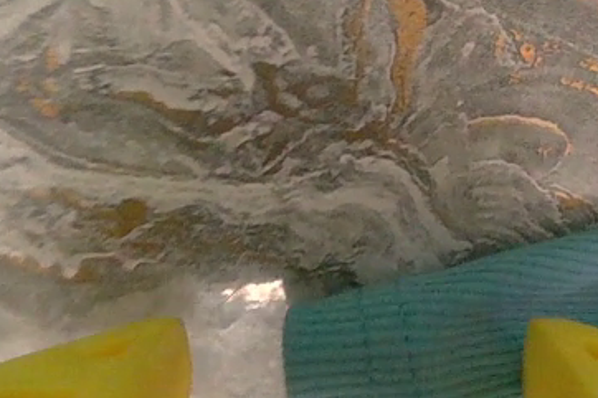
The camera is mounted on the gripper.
What's the distance between the gripper's fingertips and the ribbed teal cloth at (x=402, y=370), in millimetres? Reply in plain English.
Answer: 8 mm from the fingertips.
